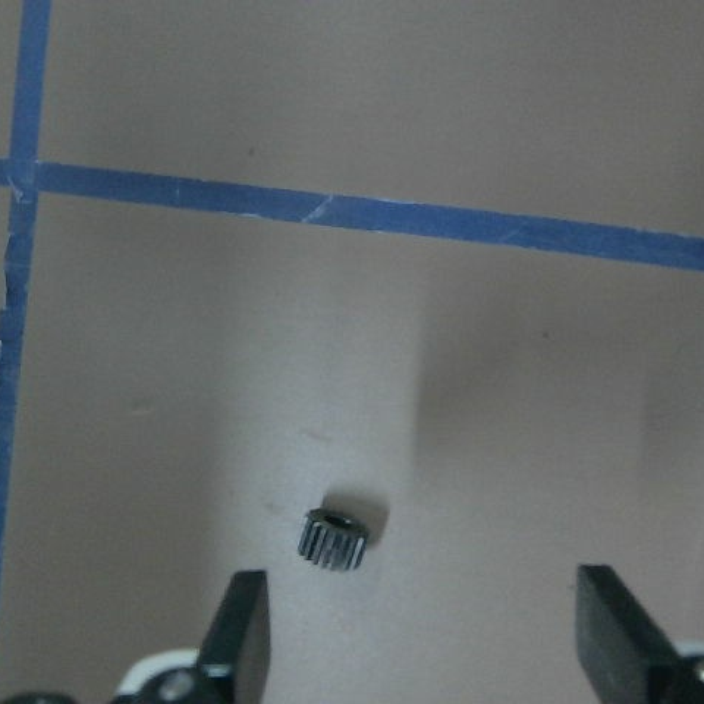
<question>distance left right from fingers to the bearing gear located at (335,540)? Use cm. Roughly is fine. Tell me briefly.</question>
<answer>Roughly 2 cm to the left for the bearing gear located at (335,540).</answer>
<question>4.6 cm forward along the gripper axis — would that still leave it short of the bearing gear located at (335,540)? Return a boolean.</question>
<answer>True</answer>
